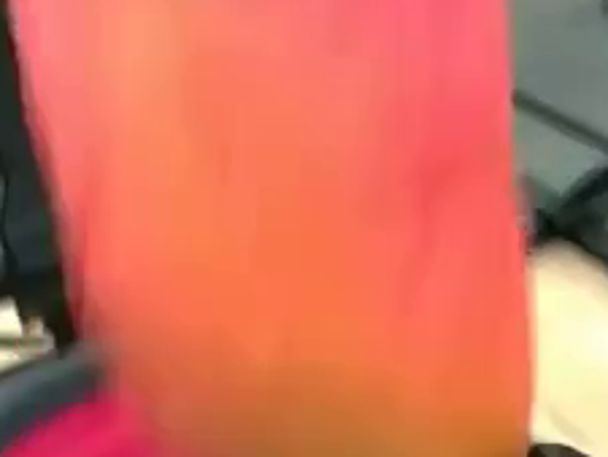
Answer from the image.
What's the depth of the spot at pixel (287,306) in this frame?
Answer: Looks like 0.094 metres.
What's the depth of the spot at pixel (603,244) in this frame?
Answer: Looks like 0.679 metres.
What's the depth of the spot at pixel (131,293) in this frame?
Answer: Looks like 0.096 metres.
What's the depth of the spot at pixel (85,390) in this frame?
Answer: Looks like 0.295 metres.
What's the depth of the spot at pixel (582,271) in this frame?
Answer: Looks like 0.672 metres.
